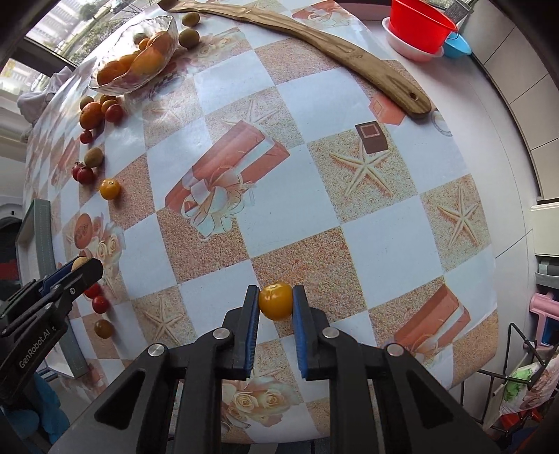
Operator: Would you say the yellow tomato at (275, 301) or the surface at (217, 100) is farther from the camera? Answer in a sentence.
Robot: Looking at the yellow tomato at (275, 301) and the surface at (217, 100), the one further back is the surface at (217, 100).
Operator: Measure how far the surface at (383, 92) and the yellow tomato at (275, 301) are from each other. Reply in plain English.
Robot: Straight-line distance, the surface at (383, 92) to the yellow tomato at (275, 301): 0.180 metres.
Operator: Does the surface at (259, 176) sit beyond the 0.06 metres mark from the camera? (Y/N)
Robot: Y
Operator: Give me the range from the camera to the surface at (284, 420). Answer in a sentence.
Robot: The camera is separated from the surface at (284, 420) by 0.136 metres.
Operator: Estimate how far from the lens the surface at (383, 92) is. Answer in a sentence.
Robot: The distance between the lens and the surface at (383, 92) is 0.131 metres.
Operator: Please report the distance between the lens and the surface at (303, 383). Answer in a sentence.
Robot: Measured from the camera, the surface at (303, 383) is 0.138 metres away.
Operator: For this image, determine the depth of the surface at (349, 320). Answer in a sentence.
Robot: In this image, the depth of the surface at (349, 320) is roughly 0.136 metres.
Operator: Distance of the surface at (217, 100) relative to the surface at (403, 151)? Answer in a sentence.
Robot: The real-world distance between the surface at (403, 151) and the surface at (217, 100) is approximately 0.158 metres.
